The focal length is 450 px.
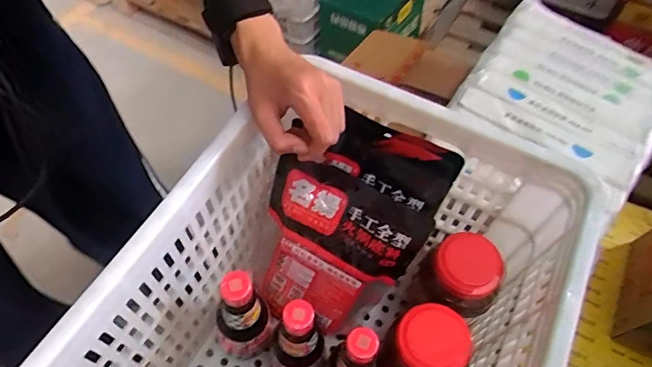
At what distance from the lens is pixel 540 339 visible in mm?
378

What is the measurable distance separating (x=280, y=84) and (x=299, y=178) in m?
0.139

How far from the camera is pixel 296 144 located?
41.6cm

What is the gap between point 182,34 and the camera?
5.687ft

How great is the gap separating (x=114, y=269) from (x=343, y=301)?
0.957 feet

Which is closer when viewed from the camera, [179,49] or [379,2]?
[379,2]

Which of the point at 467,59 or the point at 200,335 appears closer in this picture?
the point at 200,335

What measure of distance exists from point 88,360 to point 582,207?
47.6cm

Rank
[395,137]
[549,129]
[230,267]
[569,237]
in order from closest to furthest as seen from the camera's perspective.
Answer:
1. [569,237]
2. [395,137]
3. [230,267]
4. [549,129]

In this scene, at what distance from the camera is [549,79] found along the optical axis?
0.669 meters

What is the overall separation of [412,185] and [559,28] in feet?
1.474

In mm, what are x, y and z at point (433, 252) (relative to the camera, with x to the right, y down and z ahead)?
(132, 85, 546)

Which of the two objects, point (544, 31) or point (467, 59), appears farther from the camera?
point (467, 59)

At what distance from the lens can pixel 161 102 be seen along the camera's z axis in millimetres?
1863

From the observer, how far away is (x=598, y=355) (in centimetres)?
80.5

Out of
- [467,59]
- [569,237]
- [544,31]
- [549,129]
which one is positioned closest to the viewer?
[569,237]

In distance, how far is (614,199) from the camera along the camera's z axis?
1.944 feet

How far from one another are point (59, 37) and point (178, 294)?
0.364 metres

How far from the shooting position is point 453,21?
167.1 centimetres

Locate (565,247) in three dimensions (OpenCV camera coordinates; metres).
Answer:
(0.233, 0.062, 0.434)

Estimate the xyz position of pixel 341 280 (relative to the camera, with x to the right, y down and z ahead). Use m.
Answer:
(0.019, 0.120, 0.547)

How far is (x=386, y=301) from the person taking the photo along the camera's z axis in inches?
25.97

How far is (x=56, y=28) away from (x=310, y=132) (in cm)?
38.6
